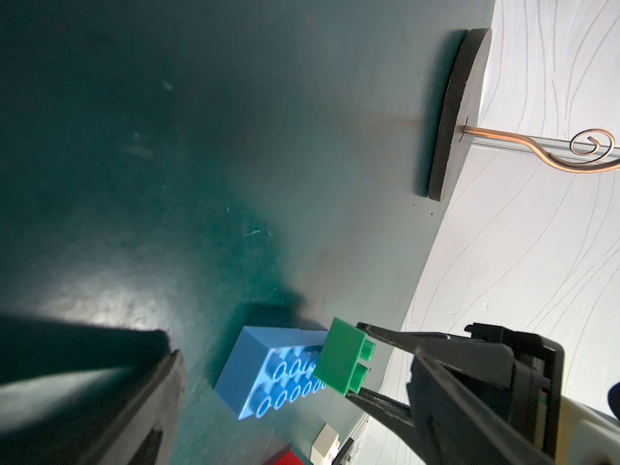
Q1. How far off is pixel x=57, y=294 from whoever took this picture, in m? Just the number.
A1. 0.059

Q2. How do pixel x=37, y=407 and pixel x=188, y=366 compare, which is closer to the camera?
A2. pixel x=37, y=407

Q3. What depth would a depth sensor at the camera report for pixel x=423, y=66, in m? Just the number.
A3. 0.214

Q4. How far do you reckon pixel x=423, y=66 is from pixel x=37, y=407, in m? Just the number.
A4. 0.278

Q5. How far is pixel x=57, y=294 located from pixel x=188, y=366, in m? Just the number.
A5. 0.057

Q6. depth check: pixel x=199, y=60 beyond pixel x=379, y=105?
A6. No.

